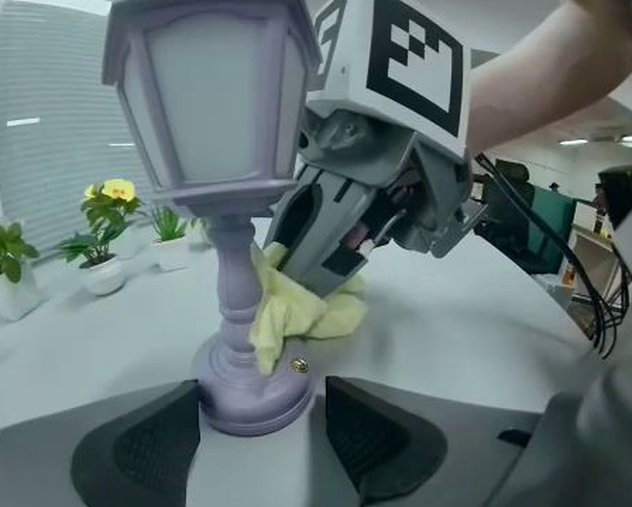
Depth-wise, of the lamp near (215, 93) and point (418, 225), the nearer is the lamp near (215, 93).
